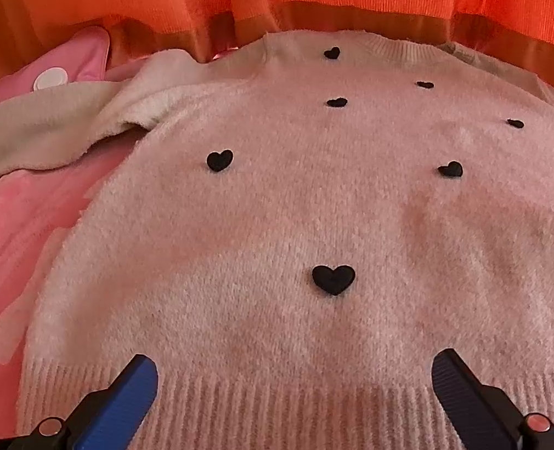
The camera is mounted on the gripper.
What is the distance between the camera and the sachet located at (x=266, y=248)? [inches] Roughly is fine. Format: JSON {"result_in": null}
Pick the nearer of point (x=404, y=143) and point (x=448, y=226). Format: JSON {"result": "point (x=448, y=226)"}
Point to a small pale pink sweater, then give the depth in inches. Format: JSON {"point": [348, 239], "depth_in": 6}
